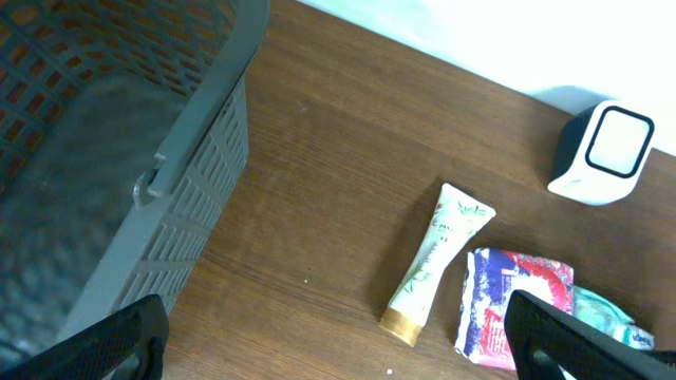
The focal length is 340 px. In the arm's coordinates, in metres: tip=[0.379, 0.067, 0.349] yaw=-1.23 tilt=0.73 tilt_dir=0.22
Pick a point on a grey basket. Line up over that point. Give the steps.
Grey basket: at (182, 43)
Where the gripper would land: (307, 289)
Gap right in the picture ≈ -0.139 m
Gap up in the picture ≈ 0.242 m
Picture right, in the arm's axes = (cos(yaw), sin(yaw)) = (cos(-1.23), sin(-1.23)) = (0.334, -0.942)
Picture up, in the arm's axes = (-sin(yaw), cos(yaw)) = (0.942, 0.334)
Move = gap right × picture right + gap up × picture up = -0.139 × (0.334, -0.942) + 0.242 × (0.942, 0.334) = (0.182, 0.212) m
New position = tip + move = (0.379, 0.067) + (0.182, 0.212) = (0.561, 0.279) m
Length of the move = √(0.182² + 0.212²) = 0.279 m
Lined up to begin with (within 0.02 m)? 0.279 ≥ 0.02, so no
